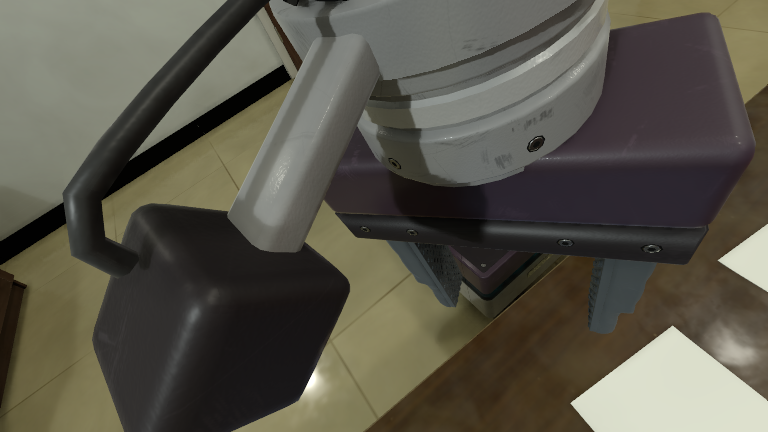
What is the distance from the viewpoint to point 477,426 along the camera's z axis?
0.359 meters

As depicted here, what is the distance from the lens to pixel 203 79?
188.7 centimetres

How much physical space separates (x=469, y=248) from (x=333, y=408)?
1.731 feet

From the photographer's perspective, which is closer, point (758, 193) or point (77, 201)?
point (77, 201)

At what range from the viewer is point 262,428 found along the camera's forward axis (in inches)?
34.24

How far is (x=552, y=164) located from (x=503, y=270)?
0.677 m

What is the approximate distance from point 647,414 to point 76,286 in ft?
6.470

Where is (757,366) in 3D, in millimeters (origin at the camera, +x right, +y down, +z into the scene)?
(355, 143, 322)

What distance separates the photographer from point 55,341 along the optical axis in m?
1.304

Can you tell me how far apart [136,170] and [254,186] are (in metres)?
2.342

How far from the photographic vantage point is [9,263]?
70.07 inches

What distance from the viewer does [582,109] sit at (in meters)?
0.072

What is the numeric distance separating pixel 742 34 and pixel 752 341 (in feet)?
4.894

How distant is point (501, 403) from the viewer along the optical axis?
0.365 meters

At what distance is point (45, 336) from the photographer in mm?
1339

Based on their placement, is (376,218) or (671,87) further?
(376,218)

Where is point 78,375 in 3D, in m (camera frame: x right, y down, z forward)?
(-1.048, 0.547, 1.164)

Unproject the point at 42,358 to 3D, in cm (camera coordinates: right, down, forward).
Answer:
(-127.6, 53.2, 126.8)

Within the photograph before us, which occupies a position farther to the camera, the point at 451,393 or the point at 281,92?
the point at 281,92

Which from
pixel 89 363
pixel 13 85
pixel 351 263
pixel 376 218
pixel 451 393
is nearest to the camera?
pixel 376 218

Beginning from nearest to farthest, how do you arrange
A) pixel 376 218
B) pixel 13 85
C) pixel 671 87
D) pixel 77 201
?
pixel 77 201
pixel 671 87
pixel 376 218
pixel 13 85

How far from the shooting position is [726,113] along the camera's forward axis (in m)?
0.065

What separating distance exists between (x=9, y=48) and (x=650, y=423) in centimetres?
232.5
